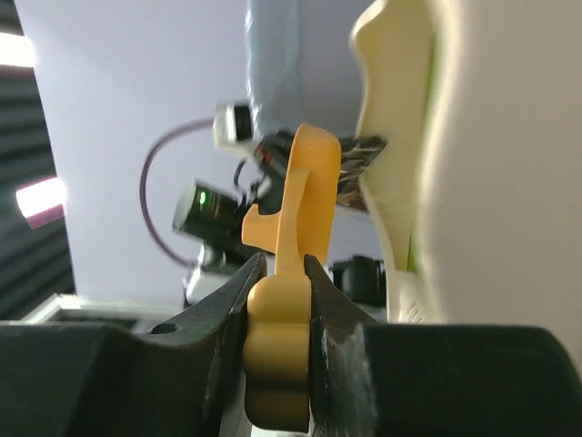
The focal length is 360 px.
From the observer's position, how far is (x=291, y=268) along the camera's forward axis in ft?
0.452

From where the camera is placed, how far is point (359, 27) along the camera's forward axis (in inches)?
11.55

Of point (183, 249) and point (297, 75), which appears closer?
point (297, 75)

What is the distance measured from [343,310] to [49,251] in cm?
312.5

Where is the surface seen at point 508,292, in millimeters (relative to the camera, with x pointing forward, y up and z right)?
(132, -28, 78)

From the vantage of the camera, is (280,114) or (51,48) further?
(51,48)

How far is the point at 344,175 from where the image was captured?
364 mm

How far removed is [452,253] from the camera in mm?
135

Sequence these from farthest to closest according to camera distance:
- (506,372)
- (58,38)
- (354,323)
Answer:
(58,38)
(354,323)
(506,372)

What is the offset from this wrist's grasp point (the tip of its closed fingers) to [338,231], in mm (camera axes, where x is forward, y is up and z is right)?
(759, -19, 108)

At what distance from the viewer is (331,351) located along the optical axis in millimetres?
63

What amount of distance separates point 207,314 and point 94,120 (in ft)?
3.013

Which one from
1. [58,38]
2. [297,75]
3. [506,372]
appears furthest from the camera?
[58,38]

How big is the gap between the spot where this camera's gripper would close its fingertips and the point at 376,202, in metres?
0.235

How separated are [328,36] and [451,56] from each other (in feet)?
1.084

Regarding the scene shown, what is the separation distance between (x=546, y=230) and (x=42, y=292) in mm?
3182

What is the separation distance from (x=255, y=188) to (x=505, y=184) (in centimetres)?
31.2

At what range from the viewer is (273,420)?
0.293 feet

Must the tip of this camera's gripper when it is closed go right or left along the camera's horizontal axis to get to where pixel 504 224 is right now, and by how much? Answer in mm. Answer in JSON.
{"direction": "right", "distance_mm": 79}

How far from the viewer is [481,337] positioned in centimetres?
3.4

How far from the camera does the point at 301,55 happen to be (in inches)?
16.41

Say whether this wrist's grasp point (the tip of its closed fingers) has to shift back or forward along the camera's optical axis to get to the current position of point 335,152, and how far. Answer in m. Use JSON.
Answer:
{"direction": "forward", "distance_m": 0.060}

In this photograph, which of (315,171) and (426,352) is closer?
(426,352)

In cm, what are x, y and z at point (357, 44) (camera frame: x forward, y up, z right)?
(30.4, 14.8, 5.1)

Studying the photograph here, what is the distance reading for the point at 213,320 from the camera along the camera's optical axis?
0.084m

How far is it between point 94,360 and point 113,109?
93.7cm

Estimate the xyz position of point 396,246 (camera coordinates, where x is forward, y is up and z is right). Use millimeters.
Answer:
(377, -31, 104)
